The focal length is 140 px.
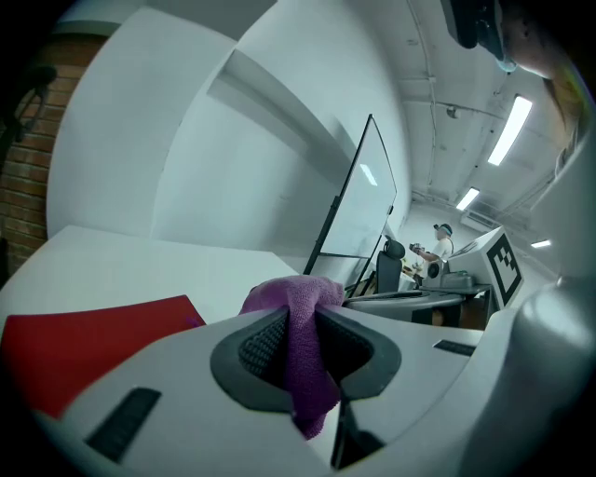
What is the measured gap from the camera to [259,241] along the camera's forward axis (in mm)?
819

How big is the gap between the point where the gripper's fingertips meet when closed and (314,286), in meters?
0.015

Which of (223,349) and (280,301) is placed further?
(280,301)

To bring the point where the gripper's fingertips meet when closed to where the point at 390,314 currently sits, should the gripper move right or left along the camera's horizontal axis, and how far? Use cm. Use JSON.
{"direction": "right", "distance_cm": 6.3}

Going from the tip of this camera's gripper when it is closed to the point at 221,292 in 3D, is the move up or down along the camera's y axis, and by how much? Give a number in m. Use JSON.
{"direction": "down", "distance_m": 0.075}

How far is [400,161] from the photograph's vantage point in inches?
72.06

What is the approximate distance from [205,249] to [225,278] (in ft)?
0.571

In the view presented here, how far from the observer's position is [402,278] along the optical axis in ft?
5.613

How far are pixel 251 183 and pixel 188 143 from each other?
1.088 ft

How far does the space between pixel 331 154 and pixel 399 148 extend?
62.69 inches

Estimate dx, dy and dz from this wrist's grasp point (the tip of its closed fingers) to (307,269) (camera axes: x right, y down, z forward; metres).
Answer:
(0.040, 0.120, 0.623)

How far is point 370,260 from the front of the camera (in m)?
1.649

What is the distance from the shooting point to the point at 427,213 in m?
3.693

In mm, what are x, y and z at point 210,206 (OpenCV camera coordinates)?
(-394, -138, 564)

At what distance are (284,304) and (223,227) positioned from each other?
2.155 feet

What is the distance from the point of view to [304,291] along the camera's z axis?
0.101 meters

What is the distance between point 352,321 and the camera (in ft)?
0.239

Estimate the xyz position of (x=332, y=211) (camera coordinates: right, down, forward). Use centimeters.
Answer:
(17.4, -12.9, 70.1)

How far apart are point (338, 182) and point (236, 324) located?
1.227 metres

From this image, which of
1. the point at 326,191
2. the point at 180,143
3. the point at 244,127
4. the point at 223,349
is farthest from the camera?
the point at 326,191

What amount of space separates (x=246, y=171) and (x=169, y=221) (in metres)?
0.407

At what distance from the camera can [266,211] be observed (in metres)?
0.776

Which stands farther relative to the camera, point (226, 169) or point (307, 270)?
point (307, 270)

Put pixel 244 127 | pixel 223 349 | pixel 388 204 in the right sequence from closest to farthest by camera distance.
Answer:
pixel 223 349 → pixel 244 127 → pixel 388 204

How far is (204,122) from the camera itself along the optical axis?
0.403 metres

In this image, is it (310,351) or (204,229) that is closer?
(310,351)

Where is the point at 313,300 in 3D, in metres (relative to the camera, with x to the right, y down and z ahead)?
(0.011, 0.047, 0.099)
